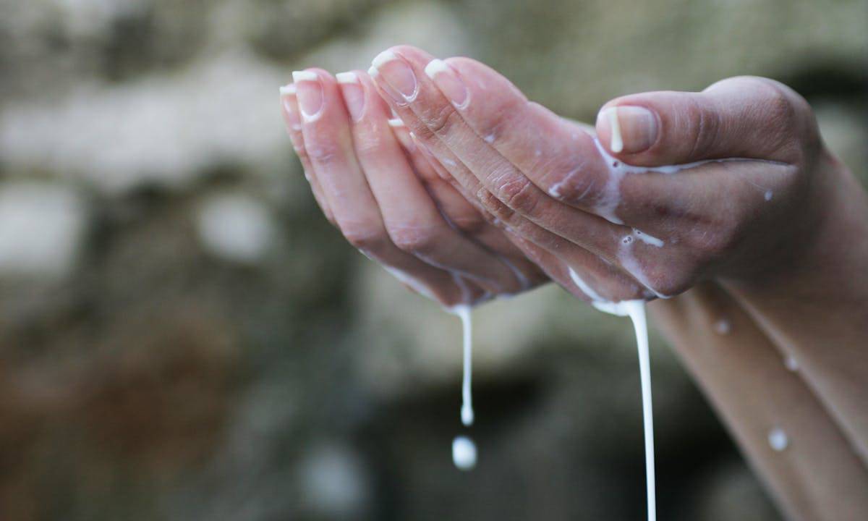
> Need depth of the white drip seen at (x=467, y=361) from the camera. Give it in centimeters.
28.8 centimeters
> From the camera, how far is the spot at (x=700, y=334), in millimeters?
304 millimeters
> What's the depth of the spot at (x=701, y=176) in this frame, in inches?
7.9 inches
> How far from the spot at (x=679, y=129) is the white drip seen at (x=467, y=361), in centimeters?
11.6 centimeters
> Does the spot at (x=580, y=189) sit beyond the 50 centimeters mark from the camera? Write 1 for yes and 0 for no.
0
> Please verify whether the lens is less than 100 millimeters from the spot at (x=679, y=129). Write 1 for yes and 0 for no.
0
